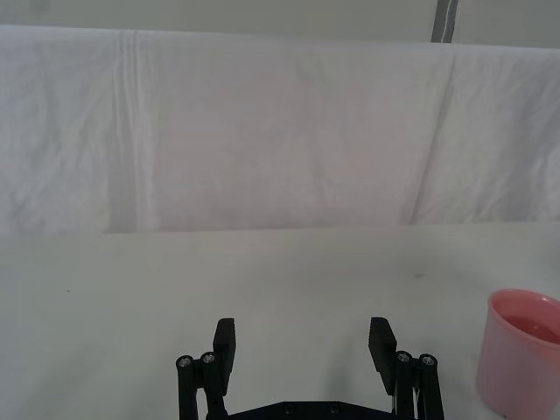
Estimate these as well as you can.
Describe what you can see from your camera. My two black gripper fingers are open at the bottom of the view, over a pale, mostly empty surface. A pink cup stands at the right edge, partly cut off. A white cloth hangs across the background, with a plain wall above it.
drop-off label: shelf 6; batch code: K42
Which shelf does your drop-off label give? Shelf 6.
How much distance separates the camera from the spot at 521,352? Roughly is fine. Approximately 25 centimeters.
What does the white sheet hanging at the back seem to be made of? Fabric, probably thin cloth.
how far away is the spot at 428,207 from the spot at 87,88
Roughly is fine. I'd say 61 centimeters.
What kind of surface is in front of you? A plain, pale flat surface, like a tabletop.
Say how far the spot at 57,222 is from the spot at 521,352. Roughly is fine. 65 centimeters or so.
